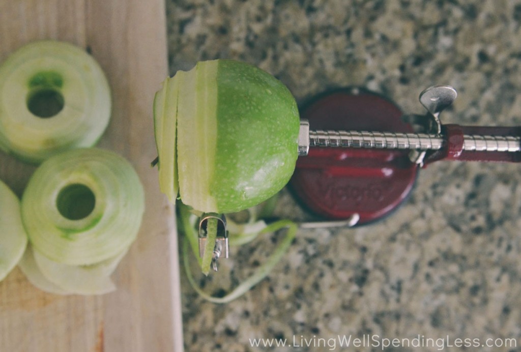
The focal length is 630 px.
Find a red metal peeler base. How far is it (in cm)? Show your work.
Pixel: (353, 166)
Endpoints: (356, 88), (358, 223)
Size in the image = sqrt((358 - 356)**2 + (223 - 88)**2) = 135 px
True size ~ 8.5 cm
Depth = focal length * true size / size in the image = 630 * 8.5 / 135 = 39.7 cm
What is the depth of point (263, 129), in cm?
29.1
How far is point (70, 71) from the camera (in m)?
0.354
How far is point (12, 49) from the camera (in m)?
0.371
